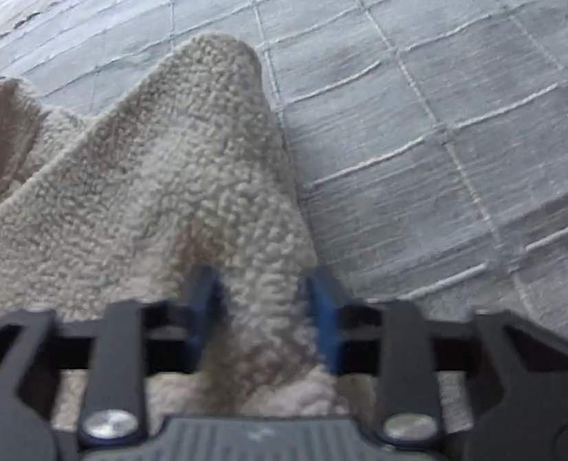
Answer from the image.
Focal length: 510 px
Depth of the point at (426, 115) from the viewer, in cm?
22.6 cm
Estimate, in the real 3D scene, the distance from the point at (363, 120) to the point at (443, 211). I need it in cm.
7.0 cm
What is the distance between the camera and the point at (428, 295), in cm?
17.7 cm
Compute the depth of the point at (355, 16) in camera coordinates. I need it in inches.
11.7 in
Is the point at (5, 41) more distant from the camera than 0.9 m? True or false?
false
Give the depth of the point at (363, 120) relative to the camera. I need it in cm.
24.1 cm
